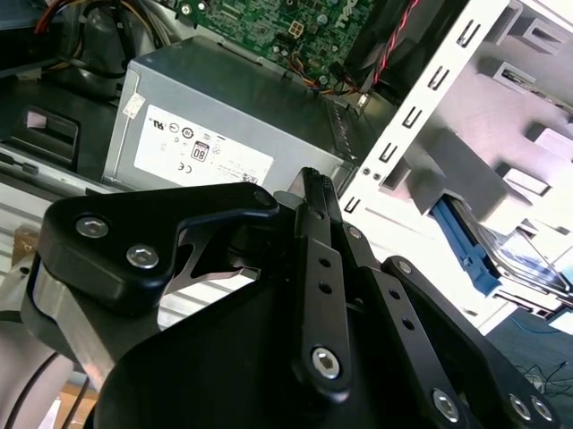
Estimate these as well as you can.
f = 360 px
which of point (x=38, y=305) and point (x=60, y=377) does the camera see from farther away
Reply in plain English. -> Point (x=60, y=377) is the farther one.
What margin of depth does point (x=377, y=23) have over point (x=251, y=217)? Round it. Reply in plain English. -> The gap is 12 cm.
Camera-to-point (x=56, y=205) range? Round it. Reply in plain English. -> It's 8 cm away.
Distance of point (x=360, y=399) from the lens? Round it. Reply in plain English. -> Roughly 7 cm.
Is point (x=125, y=34) nearer than 70 cm to the camera or not? Yes or no? -> Yes
Please compute the straight-line distance between point (x=60, y=377) and point (x=377, y=23). Round it. Reply in plain English. -> 50 cm or so.
Measure point (x=125, y=34) to point (x=56, y=205), straight line. Round it. Reply in plain English. -> Estimated: 29 cm.
